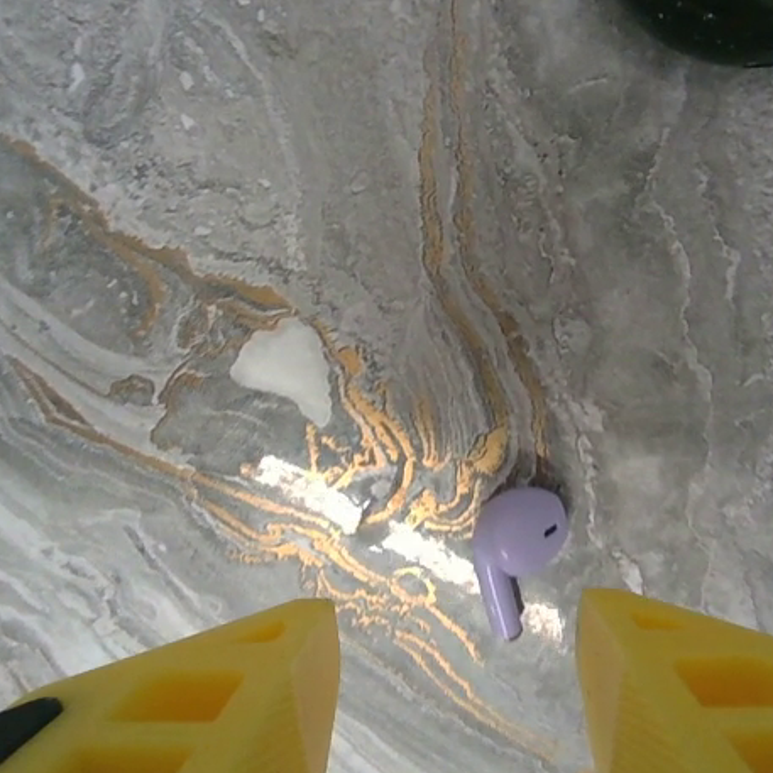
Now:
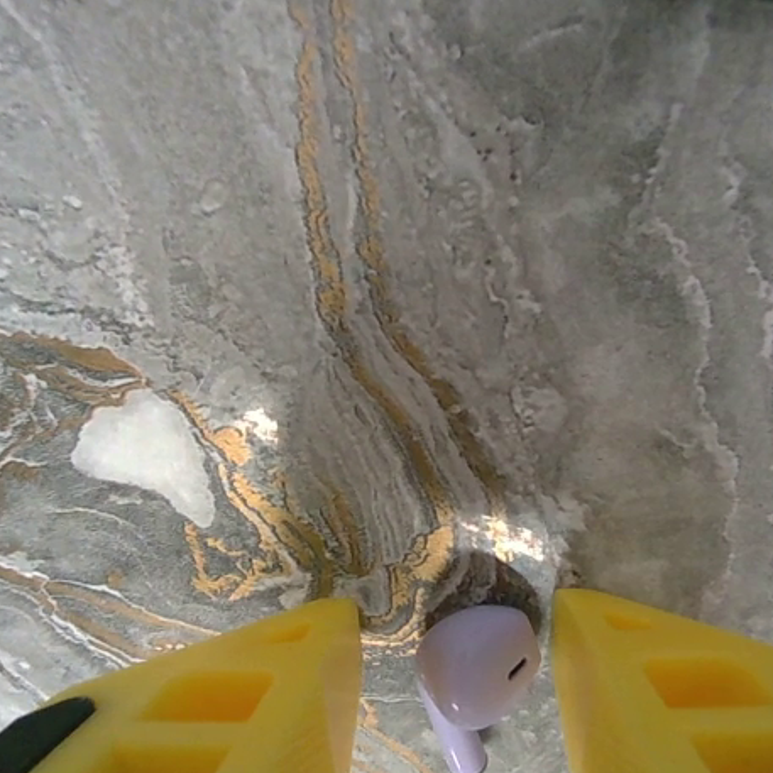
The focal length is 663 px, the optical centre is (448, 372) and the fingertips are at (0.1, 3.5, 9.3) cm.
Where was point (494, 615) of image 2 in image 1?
[534, 495]
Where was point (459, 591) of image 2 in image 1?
[507, 481]
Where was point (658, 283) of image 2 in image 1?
[655, 246]
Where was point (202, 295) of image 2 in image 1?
[343, 249]
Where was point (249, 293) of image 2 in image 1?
[376, 248]
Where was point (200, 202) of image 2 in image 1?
[351, 185]
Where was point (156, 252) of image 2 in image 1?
[316, 219]
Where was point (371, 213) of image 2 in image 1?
[465, 195]
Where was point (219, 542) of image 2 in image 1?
[330, 439]
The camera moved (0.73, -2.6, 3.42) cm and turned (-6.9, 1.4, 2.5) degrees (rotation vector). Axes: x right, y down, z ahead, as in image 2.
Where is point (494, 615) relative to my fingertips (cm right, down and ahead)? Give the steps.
Same point in image 1: (534, 495)
Lens distortion: small
With the camera's turn undone = (534, 495) rotated by (6.9, -1.4, -2.5) degrees = (520, 410)
Disparity in y = 410 − 615 = -205 px
Pixels from centre = 410 − 372 = 38 px
Depth = (focal length × move down − pixels from centre × move ahead) ÷ disparity = (663 × (-2.6) − 38 × 3.42) ÷ (-205) = (-1723.8 − 129.96) ÷ (-205) = -1853.76 ÷ (-205) = 9.0 cm
Right of the camera = (x − centre x) × depth ÷ focal length = (494 − 448) × 9.0 ÷ 663 = 0.6 cm
Down from the camera = (y − centre y) × depth ÷ focal length = (615 − 372) × 9.0 ÷ 663 = 3.3 cm
Offset = (right, down, depth) − fingertips = (0.6, 3.3, 9.0) − (0.1, 3.5, 9.3) = (0.5, -0.2, -0.3) cm
Would the fingertips close on that exact spot? yes
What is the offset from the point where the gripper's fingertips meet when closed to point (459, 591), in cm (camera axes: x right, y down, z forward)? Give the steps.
Same point in image 1: (507, 481)
Lens distortion: small
With the camera's turn undone = (507, 481) rotated by (6.9, -1.4, -2.5) degrees = (493, 398)
Disparity in y = 398 − 591 = -193 px
Pixels from centre = 398 − 372 = 26 px
Depth = (focal length × move down − pixels from centre × move ahead) ÷ disparity = (663 × (-2.6) − 26 × 3.42) ÷ (-193) = (-1723.8 − 88.92) ÷ (-193) = -1812.72 ÷ (-193) = 9.4 cm
Right of the camera = (x − centre x) × depth ÷ focal length = (459 − 448) × 9.4 ÷ 663 = 0.2 cm
Down from the camera = (y − centre y) × depth ÷ focal length = (591 − 372) × 9.4 ÷ 663 = 3.1 cm
Offset = (right, down, depth) − fingertips = (0.2, 3.1, 9.4) − (0.1, 3.5, 9.3) = (0.1, -0.4, 0.1) cm
Would the fingertips close on that exact spot? yes
